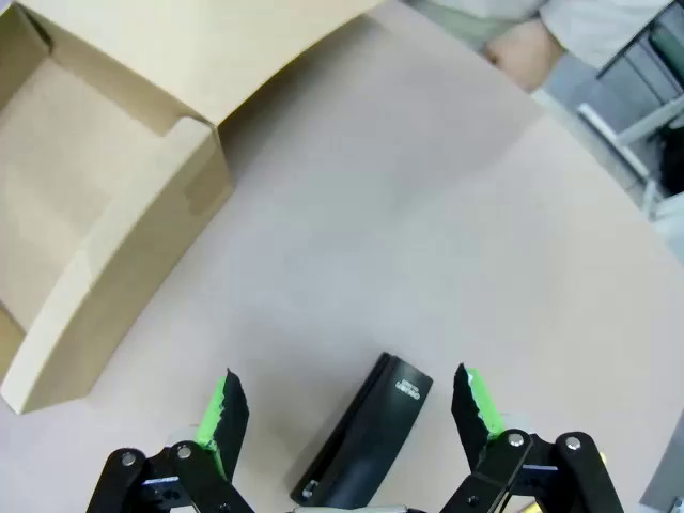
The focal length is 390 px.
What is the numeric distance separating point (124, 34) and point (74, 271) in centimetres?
14.2

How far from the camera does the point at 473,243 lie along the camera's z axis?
0.908 feet

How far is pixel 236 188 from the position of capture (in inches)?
10.16

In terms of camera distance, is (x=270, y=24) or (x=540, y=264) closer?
(x=270, y=24)

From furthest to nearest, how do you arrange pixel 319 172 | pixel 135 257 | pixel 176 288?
1. pixel 319 172
2. pixel 176 288
3. pixel 135 257

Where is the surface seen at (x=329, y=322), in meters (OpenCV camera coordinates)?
(-0.008, 0.033, 0.254)

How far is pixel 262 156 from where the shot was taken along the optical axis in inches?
10.38

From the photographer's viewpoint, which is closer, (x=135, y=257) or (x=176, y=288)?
(x=135, y=257)

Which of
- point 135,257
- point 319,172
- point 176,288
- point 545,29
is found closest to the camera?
point 135,257

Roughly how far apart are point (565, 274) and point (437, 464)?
0.597ft

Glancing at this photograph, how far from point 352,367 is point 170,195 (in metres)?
0.155

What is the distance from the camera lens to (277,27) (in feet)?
0.649

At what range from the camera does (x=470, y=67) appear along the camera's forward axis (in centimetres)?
30.4

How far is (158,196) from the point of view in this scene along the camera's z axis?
165 mm

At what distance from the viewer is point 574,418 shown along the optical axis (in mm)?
269

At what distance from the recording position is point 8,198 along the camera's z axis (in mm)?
229

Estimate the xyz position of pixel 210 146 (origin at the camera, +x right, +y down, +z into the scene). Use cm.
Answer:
(-6.6, -6.2, 18.0)

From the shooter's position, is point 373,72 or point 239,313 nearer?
point 239,313

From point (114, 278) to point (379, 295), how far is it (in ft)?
0.542

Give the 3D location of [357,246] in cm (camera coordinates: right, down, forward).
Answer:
(1.1, -1.7, 26.4)

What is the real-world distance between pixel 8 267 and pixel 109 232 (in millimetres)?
167

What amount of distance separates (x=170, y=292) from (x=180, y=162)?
0.348 ft

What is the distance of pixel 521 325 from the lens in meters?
0.273
